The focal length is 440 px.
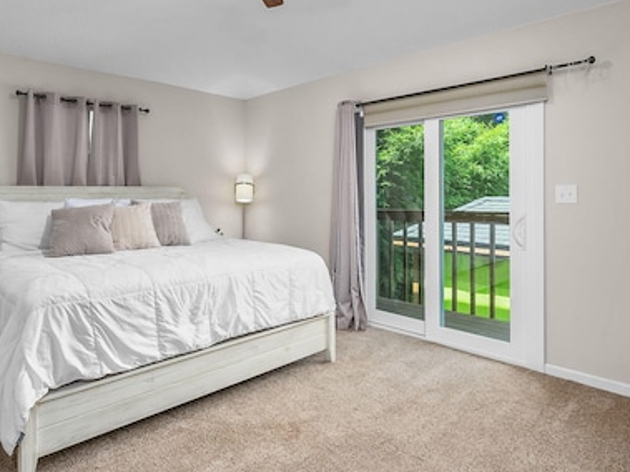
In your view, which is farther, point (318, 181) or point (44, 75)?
point (318, 181)

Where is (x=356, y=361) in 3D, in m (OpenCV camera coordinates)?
(0.28, 0.88, 3.29)

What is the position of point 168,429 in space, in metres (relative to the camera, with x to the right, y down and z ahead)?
(-0.75, 0.97, 2.30)

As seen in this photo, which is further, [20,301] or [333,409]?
[333,409]

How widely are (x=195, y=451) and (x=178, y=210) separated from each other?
197 centimetres

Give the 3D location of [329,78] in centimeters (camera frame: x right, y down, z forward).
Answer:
(13, -154, 423)

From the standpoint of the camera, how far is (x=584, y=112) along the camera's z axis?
9.37 feet

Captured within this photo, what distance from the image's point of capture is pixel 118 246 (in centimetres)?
306

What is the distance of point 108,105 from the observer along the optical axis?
153 inches

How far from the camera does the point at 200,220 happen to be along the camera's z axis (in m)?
3.91

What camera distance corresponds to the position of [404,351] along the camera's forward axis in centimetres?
351

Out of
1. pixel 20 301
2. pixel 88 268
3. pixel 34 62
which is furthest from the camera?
pixel 34 62

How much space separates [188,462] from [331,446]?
66 centimetres

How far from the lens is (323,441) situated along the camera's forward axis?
2244mm

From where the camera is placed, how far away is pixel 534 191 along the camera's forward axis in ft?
10.2

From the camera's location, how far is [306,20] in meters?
2.90

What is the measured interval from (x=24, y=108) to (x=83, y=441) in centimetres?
277

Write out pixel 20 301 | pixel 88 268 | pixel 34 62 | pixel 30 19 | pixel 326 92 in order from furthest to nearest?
pixel 326 92
pixel 34 62
pixel 30 19
pixel 88 268
pixel 20 301

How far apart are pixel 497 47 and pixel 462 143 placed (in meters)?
0.73

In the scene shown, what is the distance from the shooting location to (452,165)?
11.7 feet

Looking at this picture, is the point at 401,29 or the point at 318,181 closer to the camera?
the point at 401,29

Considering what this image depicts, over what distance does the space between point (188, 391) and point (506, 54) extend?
301 centimetres

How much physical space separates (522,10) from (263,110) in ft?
9.30
